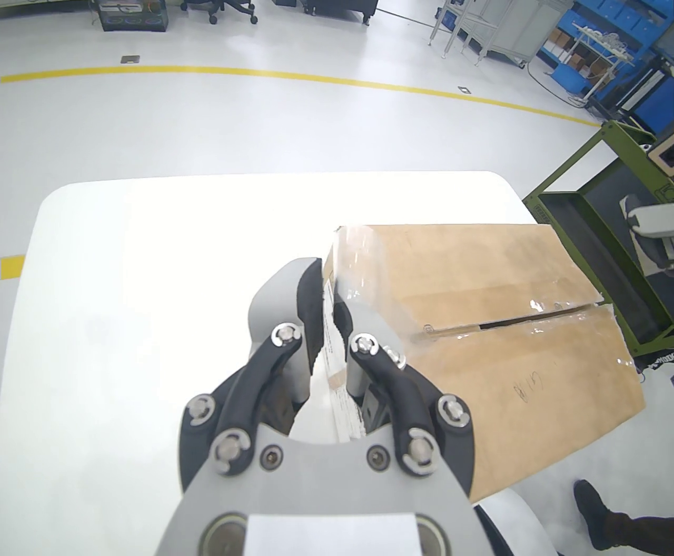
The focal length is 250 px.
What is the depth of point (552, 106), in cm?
306.6
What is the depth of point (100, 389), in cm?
26.9
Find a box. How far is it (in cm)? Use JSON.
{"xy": [492, 311], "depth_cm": 24.3}
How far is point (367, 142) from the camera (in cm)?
167.4
